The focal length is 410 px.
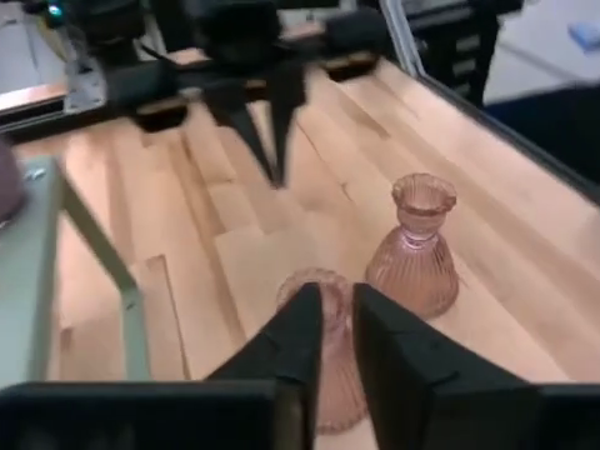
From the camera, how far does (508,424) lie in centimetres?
3.9

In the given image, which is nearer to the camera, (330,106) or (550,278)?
(550,278)

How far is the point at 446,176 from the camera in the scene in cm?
42.4

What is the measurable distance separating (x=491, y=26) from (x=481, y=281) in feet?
1.810

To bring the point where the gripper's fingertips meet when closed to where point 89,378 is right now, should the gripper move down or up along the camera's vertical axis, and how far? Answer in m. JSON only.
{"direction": "down", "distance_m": 0.096}

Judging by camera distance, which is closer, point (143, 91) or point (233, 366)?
point (233, 366)

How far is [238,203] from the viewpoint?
42.6 centimetres

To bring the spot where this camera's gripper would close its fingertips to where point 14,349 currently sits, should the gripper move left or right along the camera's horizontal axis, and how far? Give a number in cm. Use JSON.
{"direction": "left", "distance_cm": 11.2}

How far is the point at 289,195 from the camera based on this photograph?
42.4 centimetres

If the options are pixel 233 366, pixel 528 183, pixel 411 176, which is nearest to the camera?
pixel 233 366

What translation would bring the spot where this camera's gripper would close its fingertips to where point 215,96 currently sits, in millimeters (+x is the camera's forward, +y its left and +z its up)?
(173, 69, 110)

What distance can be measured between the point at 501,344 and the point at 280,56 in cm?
26.0

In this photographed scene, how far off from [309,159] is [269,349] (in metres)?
0.410

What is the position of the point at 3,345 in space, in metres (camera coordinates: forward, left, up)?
(0.143, 0.106, -0.043)

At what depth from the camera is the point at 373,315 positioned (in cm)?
8.4

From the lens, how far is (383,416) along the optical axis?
0.255 feet

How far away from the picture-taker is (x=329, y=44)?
28.6 cm

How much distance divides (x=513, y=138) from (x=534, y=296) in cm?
21.0

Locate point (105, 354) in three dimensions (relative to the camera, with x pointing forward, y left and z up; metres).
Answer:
(0.316, 0.154, -0.102)

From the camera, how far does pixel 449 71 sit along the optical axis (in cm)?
70.8

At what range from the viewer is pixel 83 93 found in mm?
550

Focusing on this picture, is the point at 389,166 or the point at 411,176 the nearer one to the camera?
the point at 411,176

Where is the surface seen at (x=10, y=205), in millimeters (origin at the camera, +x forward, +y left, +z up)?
(186, 135, 9)

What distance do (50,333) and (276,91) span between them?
0.206 metres

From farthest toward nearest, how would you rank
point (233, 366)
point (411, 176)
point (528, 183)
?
point (528, 183)
point (411, 176)
point (233, 366)

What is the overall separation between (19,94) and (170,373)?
0.531 m

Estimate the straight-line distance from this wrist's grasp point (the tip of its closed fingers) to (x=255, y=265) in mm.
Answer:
262
